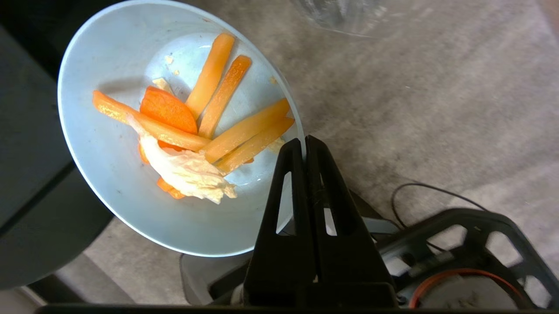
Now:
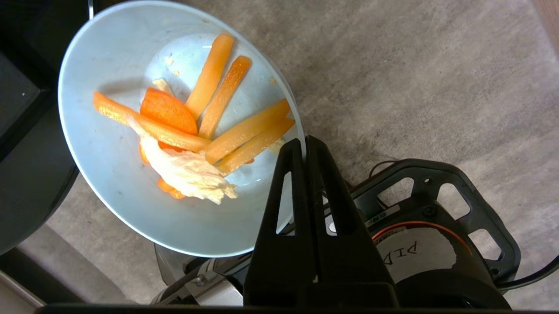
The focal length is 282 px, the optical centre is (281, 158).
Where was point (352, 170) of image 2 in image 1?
[372, 191]
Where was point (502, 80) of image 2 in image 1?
[523, 106]
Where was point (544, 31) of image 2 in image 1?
out of view
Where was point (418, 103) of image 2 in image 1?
[439, 127]
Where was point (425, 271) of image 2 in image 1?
out of view
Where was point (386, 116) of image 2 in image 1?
[407, 140]
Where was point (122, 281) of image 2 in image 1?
[138, 295]
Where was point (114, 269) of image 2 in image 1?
[131, 284]
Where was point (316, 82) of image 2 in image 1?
[339, 106]
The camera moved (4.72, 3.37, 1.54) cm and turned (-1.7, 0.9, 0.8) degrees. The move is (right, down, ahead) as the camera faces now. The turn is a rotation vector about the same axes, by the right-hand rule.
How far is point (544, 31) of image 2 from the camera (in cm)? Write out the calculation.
Same point in image 1: out of view, so can't triangulate
Estimated depth ~ 61.8 cm
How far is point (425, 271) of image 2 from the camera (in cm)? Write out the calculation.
Same point in image 1: out of view, so can't triangulate
Estimated depth ~ 17.3 cm
